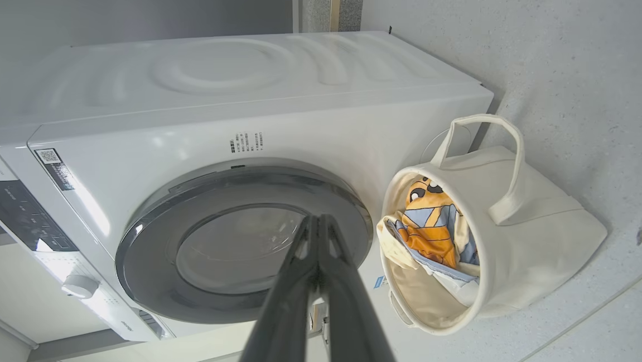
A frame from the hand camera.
Q: What distance separates the spot at pixel (367,28) from the spot at pixel (274,257) in cm? Roughly is fine. Spell it out.
A: Ninety centimetres.
Q: What distance separates the spot at pixel (519,198) from the spot at pixel (534,167) in cm? Roughly is fine. Spell it out.
A: Twenty-one centimetres.
Q: What distance separates the spot at pixel (102,166) from the spot at pixel (137,79) in cm? Roughly is fine. Spell it out.
A: Eighteen centimetres.
Q: quick q: the spot at pixel (274,257) farther from cam than the spot at pixel (137,79)? Answer yes or no.
A: Yes.
Q: How far away does the spot at pixel (176,329) sit from the point where this was shot in cm? Roughly is fine. Spell it out.
A: Seventy-two centimetres.
